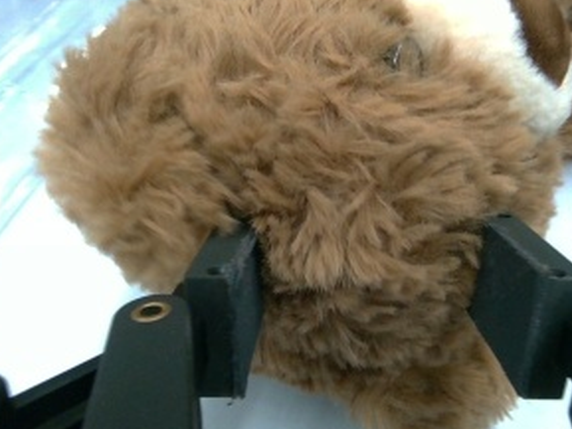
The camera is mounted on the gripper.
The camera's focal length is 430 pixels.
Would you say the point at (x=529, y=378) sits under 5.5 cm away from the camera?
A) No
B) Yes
A
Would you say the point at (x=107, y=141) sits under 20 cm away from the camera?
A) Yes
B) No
A
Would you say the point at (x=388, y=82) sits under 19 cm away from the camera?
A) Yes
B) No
A
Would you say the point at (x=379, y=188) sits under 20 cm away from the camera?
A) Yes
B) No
A
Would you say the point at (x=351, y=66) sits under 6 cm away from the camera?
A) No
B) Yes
A
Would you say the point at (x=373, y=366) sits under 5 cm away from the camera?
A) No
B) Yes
A
